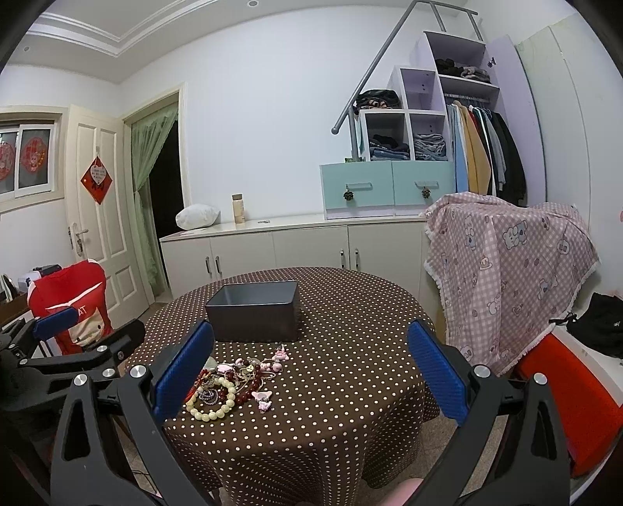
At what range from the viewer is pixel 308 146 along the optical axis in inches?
58.45

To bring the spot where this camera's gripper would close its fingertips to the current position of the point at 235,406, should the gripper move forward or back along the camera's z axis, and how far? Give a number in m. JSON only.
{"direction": "forward", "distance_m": 0.096}

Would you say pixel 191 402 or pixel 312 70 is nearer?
pixel 191 402

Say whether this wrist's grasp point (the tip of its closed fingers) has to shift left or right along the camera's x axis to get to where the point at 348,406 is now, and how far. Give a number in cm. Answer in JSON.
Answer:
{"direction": "right", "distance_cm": 3.9}

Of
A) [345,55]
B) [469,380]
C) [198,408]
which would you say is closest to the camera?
[469,380]

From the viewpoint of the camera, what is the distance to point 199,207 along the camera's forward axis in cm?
153.0

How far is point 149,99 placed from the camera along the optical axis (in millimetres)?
1522

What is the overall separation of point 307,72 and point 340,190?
3.199 feet

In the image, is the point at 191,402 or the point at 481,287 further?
the point at 481,287

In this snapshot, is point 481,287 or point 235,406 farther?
point 481,287

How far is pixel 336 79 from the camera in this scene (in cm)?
132.5

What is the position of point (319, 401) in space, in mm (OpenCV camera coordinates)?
(10, 164, 231)

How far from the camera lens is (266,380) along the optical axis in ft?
0.891

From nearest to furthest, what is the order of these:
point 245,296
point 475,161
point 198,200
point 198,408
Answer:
point 198,408 → point 245,296 → point 475,161 → point 198,200

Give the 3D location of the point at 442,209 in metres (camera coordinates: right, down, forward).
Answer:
(0.627, -0.212, 1.006)

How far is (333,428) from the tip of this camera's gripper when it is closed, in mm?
151

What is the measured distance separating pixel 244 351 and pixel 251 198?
1.444 m

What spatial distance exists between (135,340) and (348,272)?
545mm

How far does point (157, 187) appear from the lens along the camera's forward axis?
215.3cm

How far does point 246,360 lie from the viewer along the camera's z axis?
29.3cm

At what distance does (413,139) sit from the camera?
3.678 ft

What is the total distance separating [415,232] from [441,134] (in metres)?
0.634

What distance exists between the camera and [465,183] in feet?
3.318

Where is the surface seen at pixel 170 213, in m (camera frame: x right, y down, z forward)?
(-1.485, -0.424, 2.216)

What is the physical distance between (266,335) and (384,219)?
0.920 metres

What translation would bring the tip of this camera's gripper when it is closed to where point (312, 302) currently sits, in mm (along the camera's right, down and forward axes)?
(3, 61, 347)

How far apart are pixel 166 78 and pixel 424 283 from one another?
2.606m
